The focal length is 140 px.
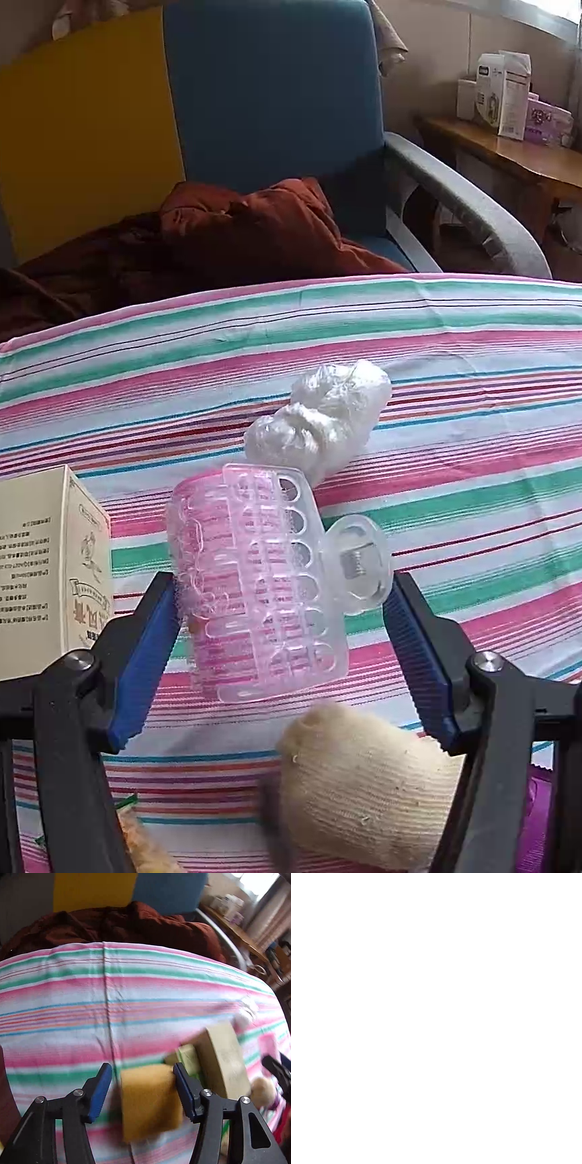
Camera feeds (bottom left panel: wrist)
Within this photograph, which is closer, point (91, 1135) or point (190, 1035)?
point (91, 1135)

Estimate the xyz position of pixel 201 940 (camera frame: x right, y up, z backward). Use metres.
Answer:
(0.142, 0.202, -0.290)

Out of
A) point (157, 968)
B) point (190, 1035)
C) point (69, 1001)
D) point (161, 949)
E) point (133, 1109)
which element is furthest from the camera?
point (161, 949)

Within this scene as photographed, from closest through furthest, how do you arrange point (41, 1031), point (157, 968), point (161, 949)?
point (41, 1031), point (157, 968), point (161, 949)

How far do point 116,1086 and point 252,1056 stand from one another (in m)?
0.261

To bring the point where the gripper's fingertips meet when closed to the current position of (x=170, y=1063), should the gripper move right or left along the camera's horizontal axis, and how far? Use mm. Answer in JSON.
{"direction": "right", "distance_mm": 31}

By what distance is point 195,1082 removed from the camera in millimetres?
82

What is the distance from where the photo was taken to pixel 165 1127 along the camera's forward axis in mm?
87

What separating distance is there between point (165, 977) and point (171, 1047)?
11.0 cm

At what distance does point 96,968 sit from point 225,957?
0.575 meters

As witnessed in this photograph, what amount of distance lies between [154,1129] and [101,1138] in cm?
6.1

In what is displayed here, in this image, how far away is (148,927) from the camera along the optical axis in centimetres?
35.6

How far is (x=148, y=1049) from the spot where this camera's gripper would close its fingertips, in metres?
0.028

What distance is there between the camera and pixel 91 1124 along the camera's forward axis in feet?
0.321

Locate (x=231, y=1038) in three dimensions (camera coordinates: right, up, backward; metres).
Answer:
(0.098, -0.021, -0.135)

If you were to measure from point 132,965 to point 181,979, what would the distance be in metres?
0.083

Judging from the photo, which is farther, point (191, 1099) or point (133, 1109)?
point (133, 1109)

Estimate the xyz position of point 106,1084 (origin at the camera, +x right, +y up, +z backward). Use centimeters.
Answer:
(-2.9, -4.9, -9.2)

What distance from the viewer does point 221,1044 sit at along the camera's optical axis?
0.411 ft

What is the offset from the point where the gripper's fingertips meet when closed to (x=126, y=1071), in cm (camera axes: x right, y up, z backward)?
(-1.1, 0.2, 2.2)

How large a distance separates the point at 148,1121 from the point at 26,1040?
15.2cm

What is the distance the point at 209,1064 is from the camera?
0.126 m

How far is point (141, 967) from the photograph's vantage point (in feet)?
0.665

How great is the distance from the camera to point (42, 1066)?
0.351ft

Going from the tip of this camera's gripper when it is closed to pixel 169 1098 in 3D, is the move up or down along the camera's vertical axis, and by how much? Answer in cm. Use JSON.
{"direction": "down", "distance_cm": 1.9}

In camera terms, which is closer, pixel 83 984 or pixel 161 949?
pixel 83 984

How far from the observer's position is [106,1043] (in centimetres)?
14.0
